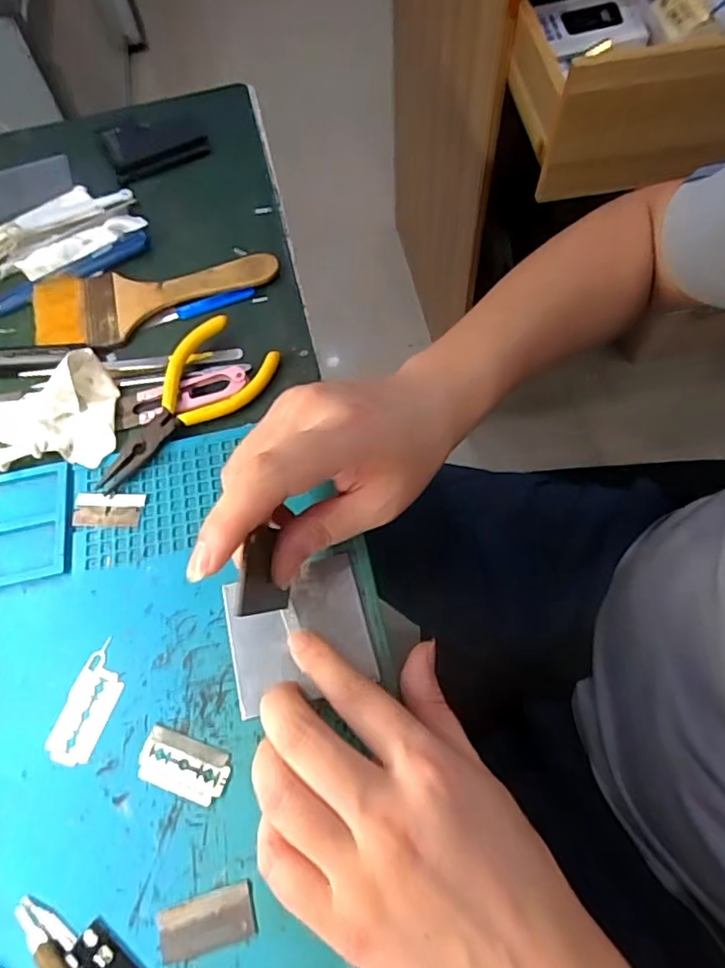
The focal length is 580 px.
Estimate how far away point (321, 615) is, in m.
0.284
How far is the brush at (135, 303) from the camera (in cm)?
38.9
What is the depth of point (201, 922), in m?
0.233
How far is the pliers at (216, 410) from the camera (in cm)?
34.2
